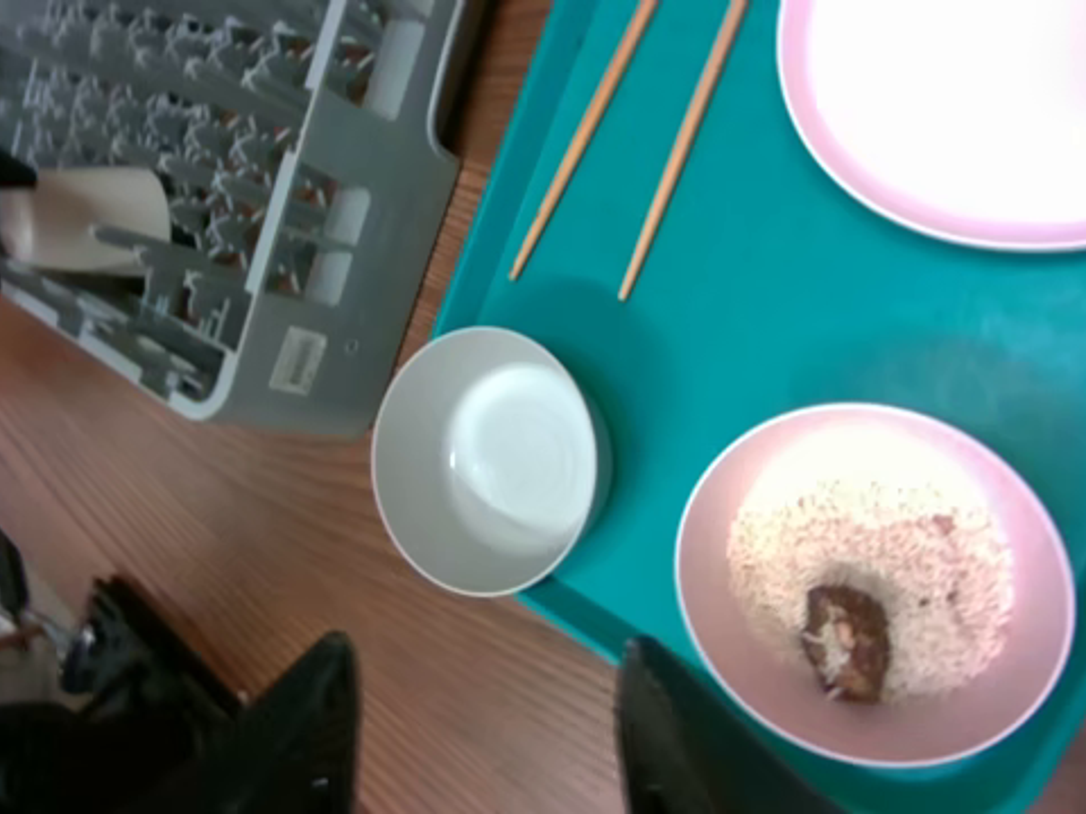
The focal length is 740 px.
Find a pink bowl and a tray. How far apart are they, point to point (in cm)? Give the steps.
Pink bowl: pixel (931, 731), depth: about 24.3 cm
Tray: pixel (799, 306), depth: about 30.2 cm
Gap in the image plane: about 15.1 cm
Depth gap = 30.2 - 24.3 = 5.9 cm
Total distance = sqrt(gap in the image plane^2 + depth gap^2) = sqrt(15.1^2 + 5.9^2) = 16.2 cm
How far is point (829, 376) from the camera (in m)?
0.29
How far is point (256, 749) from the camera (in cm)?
6.3
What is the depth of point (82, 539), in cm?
59.0
